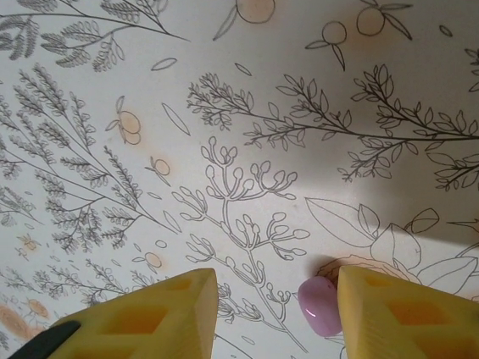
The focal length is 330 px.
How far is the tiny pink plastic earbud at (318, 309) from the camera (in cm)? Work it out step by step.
Real span ≈ 2.1 cm
Endpoints: (314, 277), (323, 336)
Span in pixels = √((323 - 314)² + (336 - 277)²) = 60 px
Depth = focal length · real span / span in pixels = 330 · 2.1 / 60 = 11.6 cm
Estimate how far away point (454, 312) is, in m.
0.06
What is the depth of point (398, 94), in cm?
8.5
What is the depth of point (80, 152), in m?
0.14
